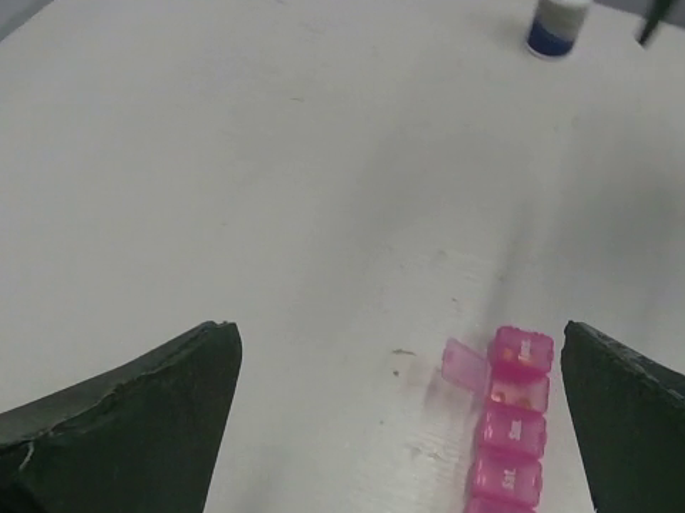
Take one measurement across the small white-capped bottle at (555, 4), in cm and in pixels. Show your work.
Actual size ≈ 4.7 cm
Edges: (539, 0), (586, 13)
Size in pixels = √((586 − 539)² + (13 − 0)²) = 49 px
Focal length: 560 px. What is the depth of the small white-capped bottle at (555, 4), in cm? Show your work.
Depth = focal length × actual size ÷ size in pixels = 560 × 4.7 ÷ 49 = 53.7 cm
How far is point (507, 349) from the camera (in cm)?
37.7
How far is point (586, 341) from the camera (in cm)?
12.9
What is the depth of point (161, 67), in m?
0.52
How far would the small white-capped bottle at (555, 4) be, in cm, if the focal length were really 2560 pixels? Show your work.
Depth = focal length × actual size ÷ size in pixels = 2560 × 4.7 ÷ 49 = 245.6 cm
